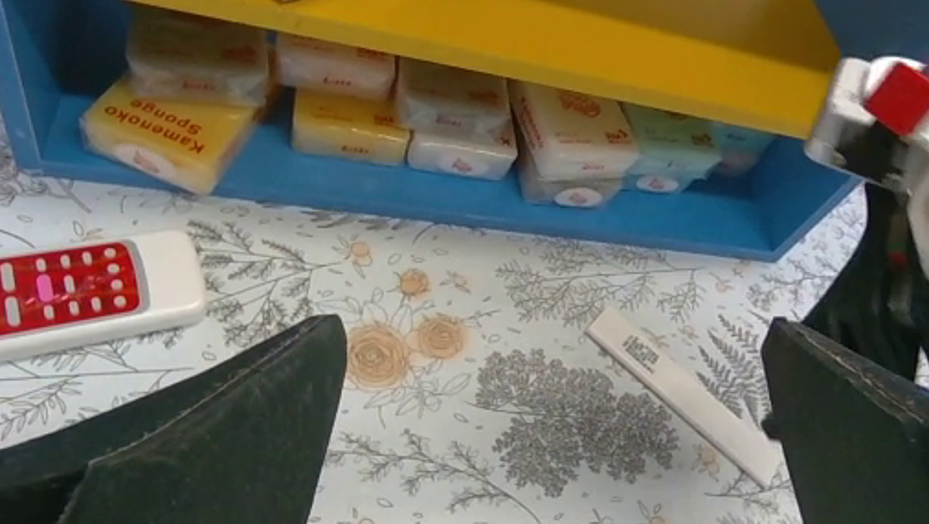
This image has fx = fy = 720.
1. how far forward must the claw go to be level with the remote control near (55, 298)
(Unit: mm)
115
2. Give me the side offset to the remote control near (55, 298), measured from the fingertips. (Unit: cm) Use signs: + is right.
-23.9
